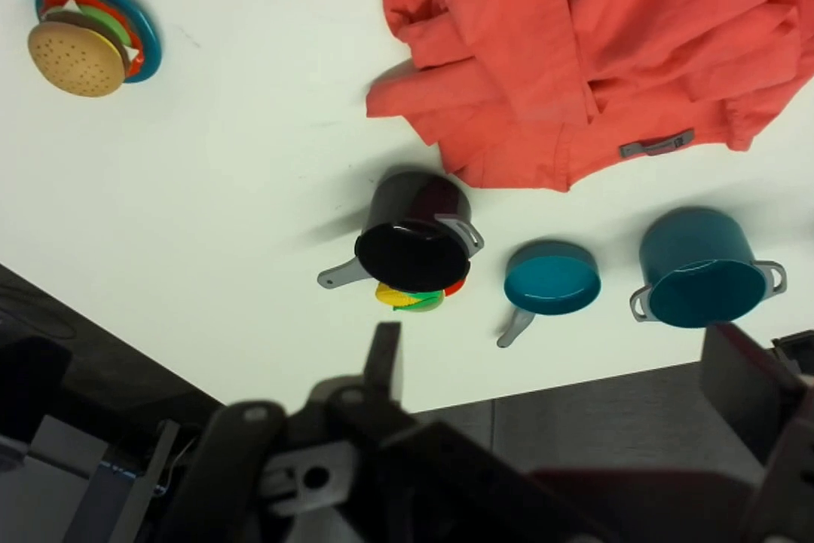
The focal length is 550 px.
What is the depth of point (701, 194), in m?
0.594
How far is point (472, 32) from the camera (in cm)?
43.5
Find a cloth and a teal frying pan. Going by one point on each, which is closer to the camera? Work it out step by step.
Cloth: pixel (513, 83), depth ≈ 46.8 cm
Teal frying pan: pixel (552, 283), depth ≈ 71.4 cm
Comparison: 46.8 < 71.4
Closer to the camera: cloth
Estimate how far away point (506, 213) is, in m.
0.632
